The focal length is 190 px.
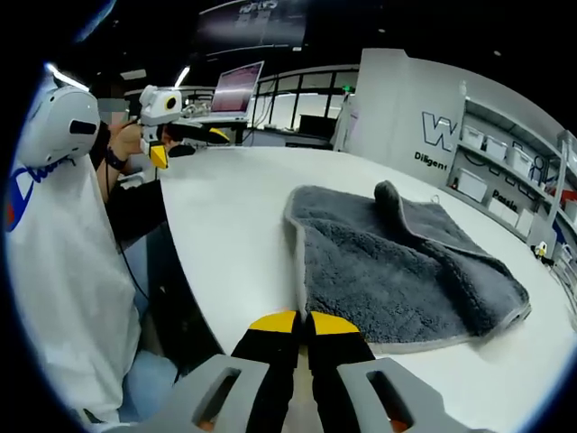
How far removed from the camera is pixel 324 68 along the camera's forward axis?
10.341ft

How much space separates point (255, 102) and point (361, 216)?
21.518ft

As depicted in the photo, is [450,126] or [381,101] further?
[381,101]

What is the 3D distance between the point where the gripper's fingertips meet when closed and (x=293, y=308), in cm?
1.7

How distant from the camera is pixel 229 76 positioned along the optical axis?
62.7cm

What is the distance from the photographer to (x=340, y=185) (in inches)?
17.30

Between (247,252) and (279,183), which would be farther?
(279,183)

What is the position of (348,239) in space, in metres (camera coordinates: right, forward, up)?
(0.049, 0.190, -0.014)

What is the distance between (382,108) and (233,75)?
2.459 metres

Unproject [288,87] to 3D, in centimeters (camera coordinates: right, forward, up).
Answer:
(-30.4, 414.8, 371.4)

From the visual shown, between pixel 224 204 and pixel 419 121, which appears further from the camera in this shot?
pixel 419 121

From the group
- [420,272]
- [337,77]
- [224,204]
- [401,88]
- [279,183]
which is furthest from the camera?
[337,77]

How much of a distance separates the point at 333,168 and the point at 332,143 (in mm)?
2291

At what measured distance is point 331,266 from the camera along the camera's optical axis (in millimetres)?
158

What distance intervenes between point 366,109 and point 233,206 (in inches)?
116.09

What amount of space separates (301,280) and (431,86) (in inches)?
122.55

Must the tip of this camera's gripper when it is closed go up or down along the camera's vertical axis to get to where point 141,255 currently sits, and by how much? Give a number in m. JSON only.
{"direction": "down", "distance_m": 0.028}

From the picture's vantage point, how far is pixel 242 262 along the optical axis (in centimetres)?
16.3

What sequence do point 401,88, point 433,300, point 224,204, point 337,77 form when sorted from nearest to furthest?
point 433,300 → point 224,204 → point 401,88 → point 337,77

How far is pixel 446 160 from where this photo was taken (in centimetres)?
190.7

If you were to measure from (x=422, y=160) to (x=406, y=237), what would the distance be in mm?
2674

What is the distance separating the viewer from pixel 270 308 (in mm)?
126

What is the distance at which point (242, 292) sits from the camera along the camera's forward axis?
5.25 inches

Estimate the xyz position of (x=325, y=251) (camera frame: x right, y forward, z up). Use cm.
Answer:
(2.2, 17.2, -2.3)

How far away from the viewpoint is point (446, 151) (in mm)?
1869

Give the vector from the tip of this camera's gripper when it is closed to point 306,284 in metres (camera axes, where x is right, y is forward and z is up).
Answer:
(-0.006, 0.011, 0.011)

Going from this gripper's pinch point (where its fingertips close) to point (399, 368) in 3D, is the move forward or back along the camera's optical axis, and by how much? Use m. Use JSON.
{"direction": "back", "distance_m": 0.077}
